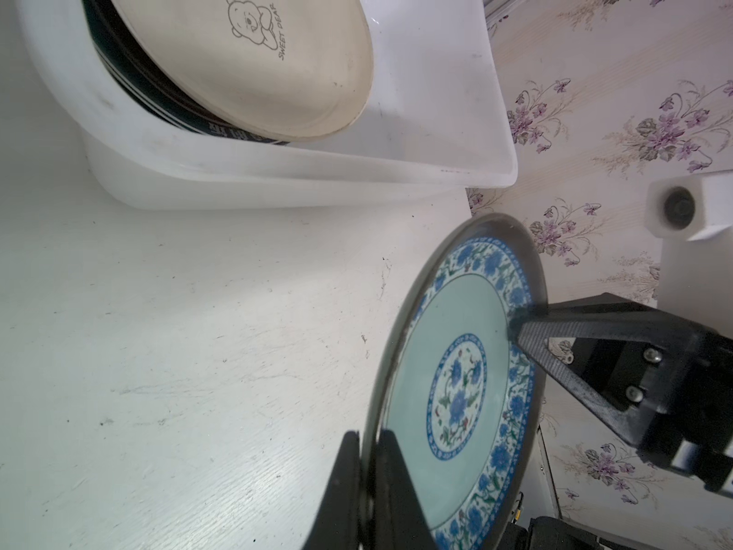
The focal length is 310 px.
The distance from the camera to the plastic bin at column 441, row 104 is 42.3 cm.
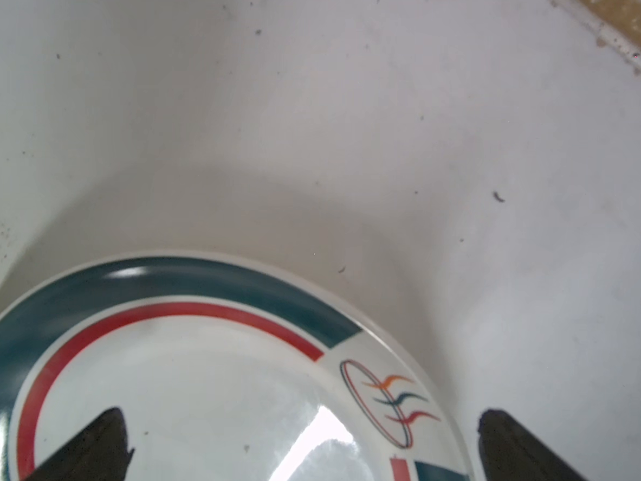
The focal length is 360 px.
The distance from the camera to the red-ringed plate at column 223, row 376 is 12.9 cm.
